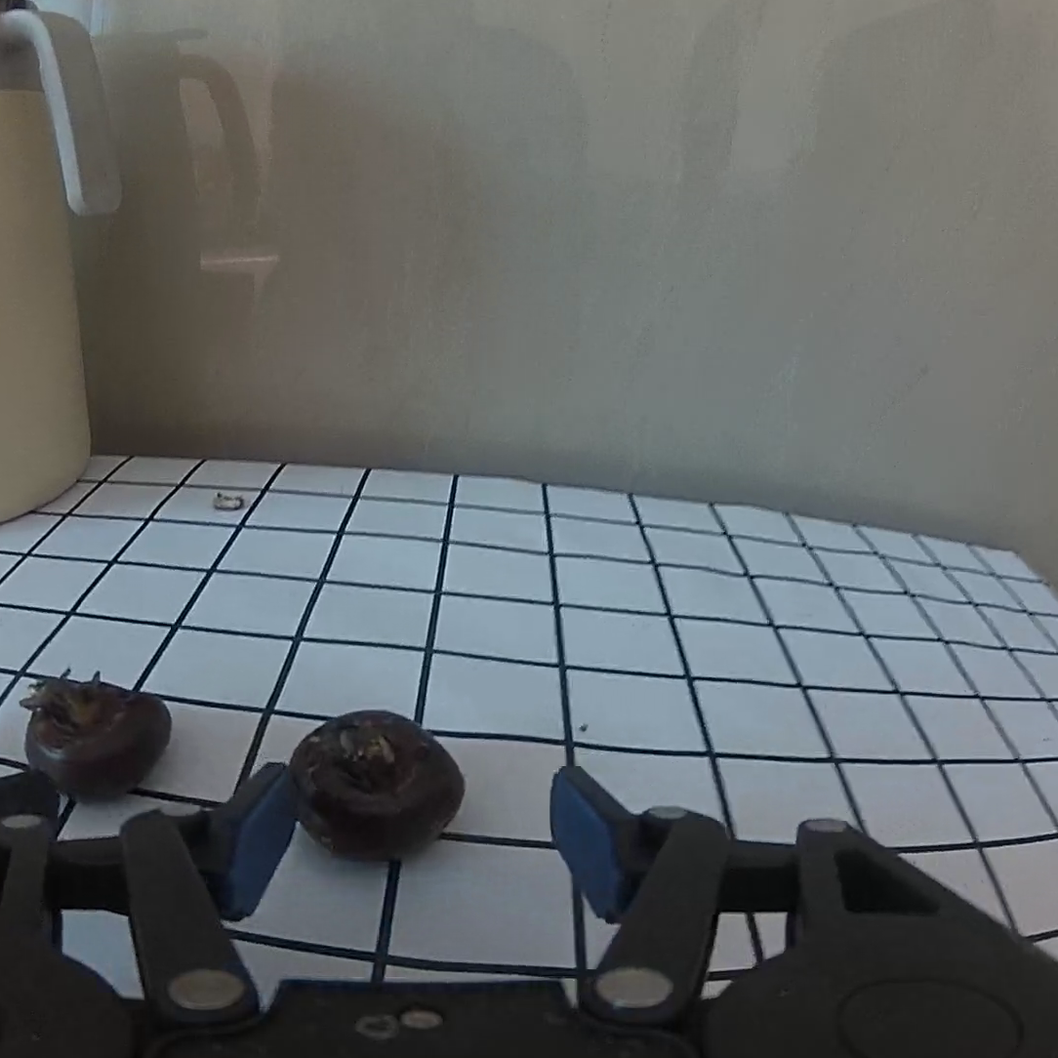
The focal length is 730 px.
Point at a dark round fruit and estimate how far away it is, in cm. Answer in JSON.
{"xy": [378, 785], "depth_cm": 17.3}
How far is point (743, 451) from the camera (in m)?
0.385
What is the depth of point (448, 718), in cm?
23.0
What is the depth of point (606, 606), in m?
0.288
